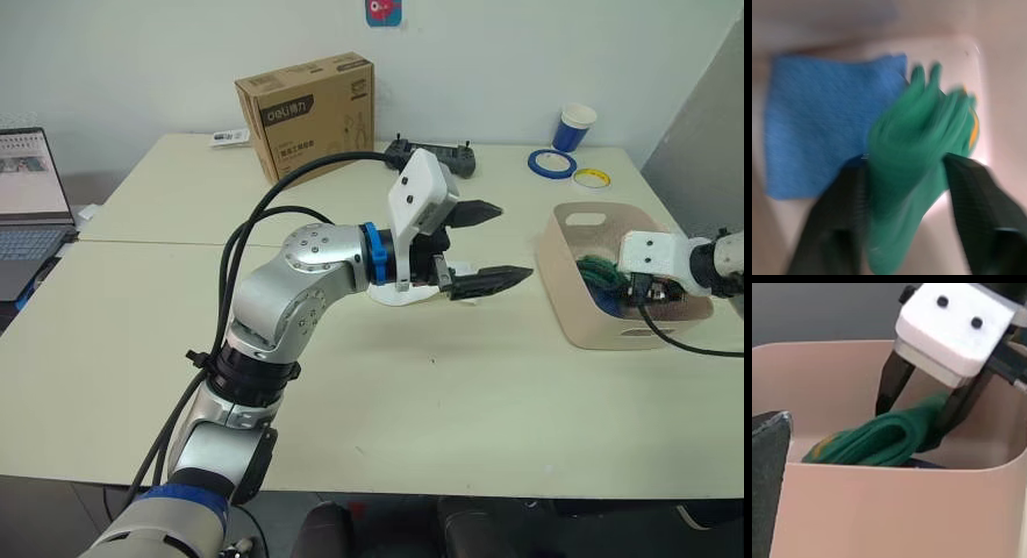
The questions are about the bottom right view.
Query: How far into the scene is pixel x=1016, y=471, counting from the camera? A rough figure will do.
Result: 294 millimeters
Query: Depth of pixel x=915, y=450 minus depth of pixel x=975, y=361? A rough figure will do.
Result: 97 millimeters
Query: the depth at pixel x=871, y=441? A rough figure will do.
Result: 370 millimeters
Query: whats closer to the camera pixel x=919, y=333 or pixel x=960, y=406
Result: pixel x=919, y=333
